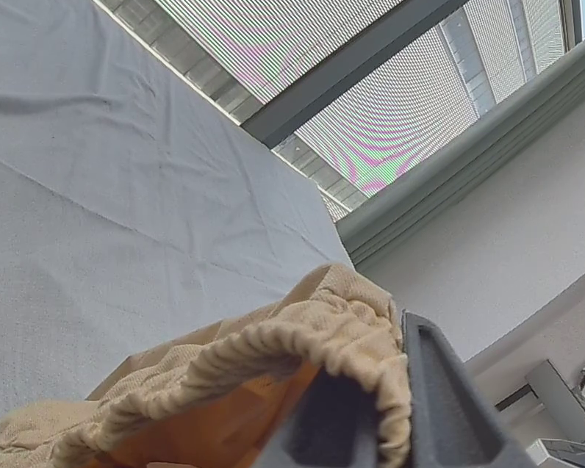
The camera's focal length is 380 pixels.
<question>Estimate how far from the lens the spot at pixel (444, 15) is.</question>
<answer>1.197 m.</answer>
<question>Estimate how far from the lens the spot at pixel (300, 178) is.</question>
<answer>1.556 m.</answer>
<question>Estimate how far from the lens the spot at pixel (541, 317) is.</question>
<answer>1.824 m.</answer>
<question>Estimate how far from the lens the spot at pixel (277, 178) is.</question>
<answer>1.348 m.</answer>
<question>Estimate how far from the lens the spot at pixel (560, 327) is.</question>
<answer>2.089 m.</answer>
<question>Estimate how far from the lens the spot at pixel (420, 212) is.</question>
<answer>1.973 m.</answer>
